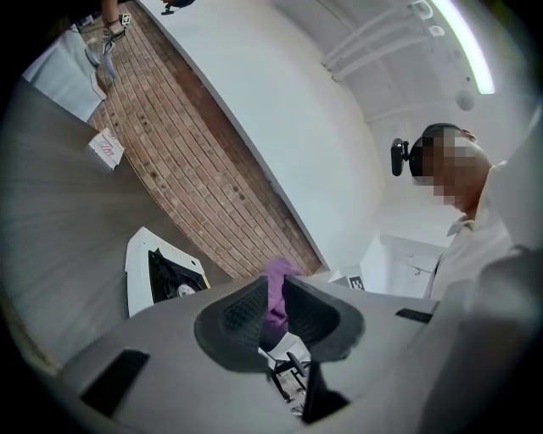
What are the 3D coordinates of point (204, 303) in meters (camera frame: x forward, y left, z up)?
(0.060, 0.040, -0.052)

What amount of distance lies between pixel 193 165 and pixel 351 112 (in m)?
1.734

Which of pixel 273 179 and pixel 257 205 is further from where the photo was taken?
pixel 257 205

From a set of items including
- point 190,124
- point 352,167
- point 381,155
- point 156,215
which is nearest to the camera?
point 156,215

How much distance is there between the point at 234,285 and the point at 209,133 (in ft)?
3.068

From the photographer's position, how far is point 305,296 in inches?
3.10

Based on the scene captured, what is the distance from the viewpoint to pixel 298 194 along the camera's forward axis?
0.897 metres

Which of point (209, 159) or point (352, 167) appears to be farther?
point (352, 167)

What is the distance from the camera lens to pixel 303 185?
35.66 inches

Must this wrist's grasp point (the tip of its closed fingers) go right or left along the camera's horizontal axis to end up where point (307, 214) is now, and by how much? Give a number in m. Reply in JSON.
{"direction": "right", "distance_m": 0.253}

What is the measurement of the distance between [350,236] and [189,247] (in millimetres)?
1448

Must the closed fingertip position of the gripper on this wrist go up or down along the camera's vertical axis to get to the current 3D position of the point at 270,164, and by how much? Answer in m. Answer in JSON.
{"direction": "up", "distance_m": 0.367}

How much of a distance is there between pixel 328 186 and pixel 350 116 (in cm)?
98.5

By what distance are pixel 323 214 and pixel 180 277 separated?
3.347ft

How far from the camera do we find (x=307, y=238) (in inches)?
42.36

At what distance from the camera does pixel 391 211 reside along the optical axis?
4.346 feet

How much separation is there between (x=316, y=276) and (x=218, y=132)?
153.3cm

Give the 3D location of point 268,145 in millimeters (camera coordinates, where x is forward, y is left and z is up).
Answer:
(757, 30, 434)

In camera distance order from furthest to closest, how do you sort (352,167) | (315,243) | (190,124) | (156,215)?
(352,167)
(315,243)
(190,124)
(156,215)

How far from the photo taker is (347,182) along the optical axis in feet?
3.731

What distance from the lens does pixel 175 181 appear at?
2.160ft

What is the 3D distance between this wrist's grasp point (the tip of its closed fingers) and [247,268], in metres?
0.926

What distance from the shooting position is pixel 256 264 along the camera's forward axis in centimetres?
96.7

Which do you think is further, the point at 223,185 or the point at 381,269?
the point at 381,269

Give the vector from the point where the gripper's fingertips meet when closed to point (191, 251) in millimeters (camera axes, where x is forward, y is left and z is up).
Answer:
(533, 475, -163)

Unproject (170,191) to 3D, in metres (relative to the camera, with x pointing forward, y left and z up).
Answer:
(0.651, 0.626, 0.131)

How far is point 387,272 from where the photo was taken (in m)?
1.784
